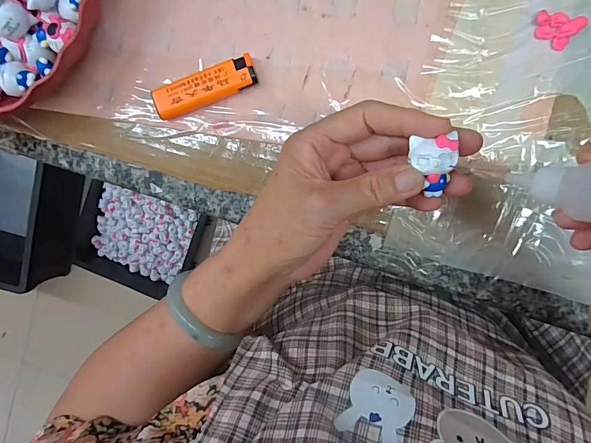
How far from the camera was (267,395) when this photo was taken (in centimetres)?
20.3

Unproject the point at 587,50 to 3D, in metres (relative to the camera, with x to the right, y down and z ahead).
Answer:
(0.204, -0.120, 0.271)

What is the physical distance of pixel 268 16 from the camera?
0.963 ft

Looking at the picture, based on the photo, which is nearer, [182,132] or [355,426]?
[355,426]

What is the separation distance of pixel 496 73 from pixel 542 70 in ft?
0.10

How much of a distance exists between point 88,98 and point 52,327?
1.15m

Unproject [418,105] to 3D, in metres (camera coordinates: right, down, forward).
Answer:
(0.090, -0.085, 0.285)

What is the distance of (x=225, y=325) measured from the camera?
253 mm

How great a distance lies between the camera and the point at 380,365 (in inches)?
8.20

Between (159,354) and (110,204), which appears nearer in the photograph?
(159,354)

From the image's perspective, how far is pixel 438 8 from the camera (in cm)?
28.0

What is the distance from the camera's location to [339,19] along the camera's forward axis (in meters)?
0.29

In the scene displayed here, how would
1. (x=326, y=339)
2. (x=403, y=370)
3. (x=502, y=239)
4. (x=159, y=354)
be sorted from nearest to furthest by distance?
(x=403, y=370) → (x=326, y=339) → (x=159, y=354) → (x=502, y=239)

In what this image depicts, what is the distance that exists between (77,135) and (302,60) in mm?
195

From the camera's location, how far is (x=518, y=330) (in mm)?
355

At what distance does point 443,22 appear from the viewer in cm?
28.0

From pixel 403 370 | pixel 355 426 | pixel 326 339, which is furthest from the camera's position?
pixel 326 339

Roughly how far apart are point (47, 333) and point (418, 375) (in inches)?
52.32

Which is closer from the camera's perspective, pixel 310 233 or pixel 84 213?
pixel 310 233

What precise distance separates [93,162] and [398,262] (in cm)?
26.5

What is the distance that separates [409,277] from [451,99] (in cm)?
13.7

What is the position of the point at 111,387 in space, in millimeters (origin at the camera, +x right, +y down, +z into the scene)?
(-130, 118, 275)

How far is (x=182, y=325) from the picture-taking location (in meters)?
0.25
